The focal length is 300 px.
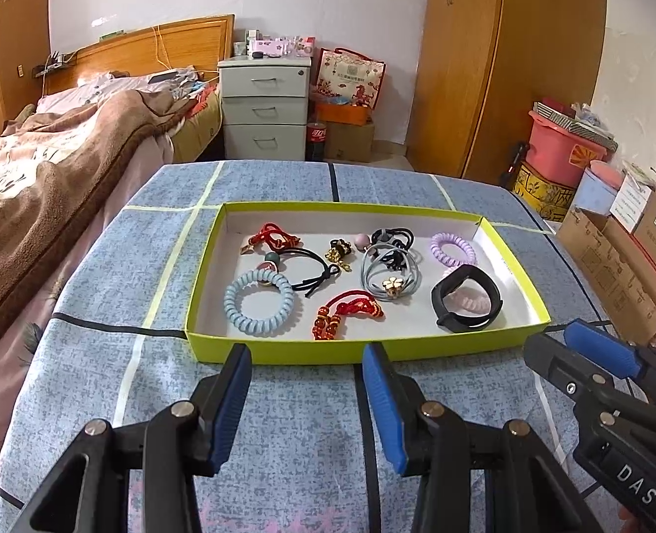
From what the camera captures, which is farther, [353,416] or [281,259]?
[281,259]

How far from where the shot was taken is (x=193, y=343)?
0.17 metres

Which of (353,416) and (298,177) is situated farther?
(298,177)

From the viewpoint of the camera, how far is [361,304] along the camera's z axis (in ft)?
0.75

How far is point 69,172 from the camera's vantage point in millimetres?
483

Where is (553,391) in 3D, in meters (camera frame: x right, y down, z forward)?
(0.193, 0.103, 0.188)

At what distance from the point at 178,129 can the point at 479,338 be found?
1.07m

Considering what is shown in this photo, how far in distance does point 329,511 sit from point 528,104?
49.51 inches

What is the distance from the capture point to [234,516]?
0.12 m

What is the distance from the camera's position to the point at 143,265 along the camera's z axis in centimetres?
24.0

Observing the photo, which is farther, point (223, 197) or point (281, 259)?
point (223, 197)

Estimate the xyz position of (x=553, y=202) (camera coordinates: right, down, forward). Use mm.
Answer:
(845, -239, 889)

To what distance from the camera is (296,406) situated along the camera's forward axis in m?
0.17

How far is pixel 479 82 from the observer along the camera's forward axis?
832 millimetres

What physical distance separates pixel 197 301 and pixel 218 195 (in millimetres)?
186

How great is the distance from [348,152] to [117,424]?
165.6 cm

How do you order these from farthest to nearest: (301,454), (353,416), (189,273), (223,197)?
(223,197)
(189,273)
(353,416)
(301,454)

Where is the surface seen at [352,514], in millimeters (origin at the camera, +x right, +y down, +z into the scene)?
(16, 134, 124)

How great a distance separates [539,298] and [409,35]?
68.80 inches

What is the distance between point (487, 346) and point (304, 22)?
5.808ft

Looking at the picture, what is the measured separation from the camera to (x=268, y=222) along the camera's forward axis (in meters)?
0.28

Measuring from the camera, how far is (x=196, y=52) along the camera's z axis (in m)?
1.24

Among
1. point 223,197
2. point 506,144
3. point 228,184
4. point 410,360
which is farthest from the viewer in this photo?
point 506,144
